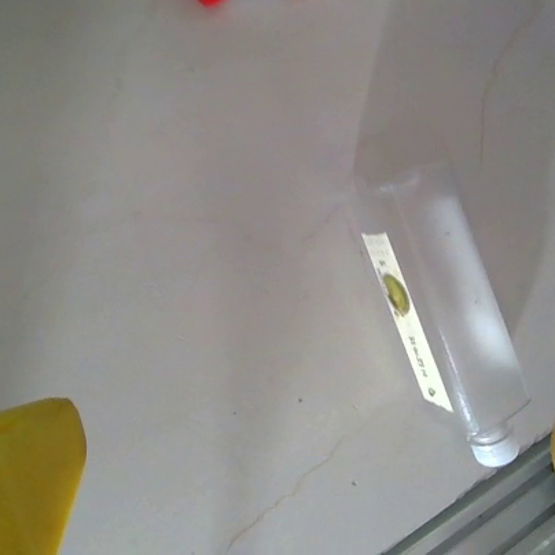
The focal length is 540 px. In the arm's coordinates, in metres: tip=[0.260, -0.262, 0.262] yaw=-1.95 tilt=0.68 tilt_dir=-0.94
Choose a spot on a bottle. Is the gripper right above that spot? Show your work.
Bottle: at (419, 242)
Going straight down, the gripper lands at: (152, 330)
Gap right in the picture ~ 0.156 m
Gap up in the picture ~ 0.051 m
Picture right, in the arm's axes = (cos(yaw), sin(yaw)) = (cos(-1.95), sin(-1.95)) = (-0.370, -0.929)
Picture up, in the arm's axes = (-sin(yaw), cos(yaw)) = (0.929, -0.370)
Move = gap right * picture right + gap up * picture up = 0.156 * (-0.370, -0.929) + 0.051 * (0.929, -0.370) = (-0.010, -0.164) m
Target = tip + move = (0.260, -0.262) + (-0.010, -0.164) = (0.250, -0.426) m
Length of the move = sqrt((-0.010)**2 + (-0.164)**2) = 0.164 m
Lined up (within 0.02 m)? 0.164 >= 0.02, so no
